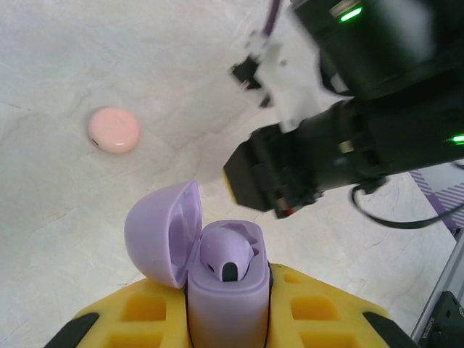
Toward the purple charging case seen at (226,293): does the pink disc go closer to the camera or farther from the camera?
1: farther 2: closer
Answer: 2: closer
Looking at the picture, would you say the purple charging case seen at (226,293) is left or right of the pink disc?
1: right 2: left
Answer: 1: right
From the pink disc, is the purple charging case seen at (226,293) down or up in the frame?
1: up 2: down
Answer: 2: down
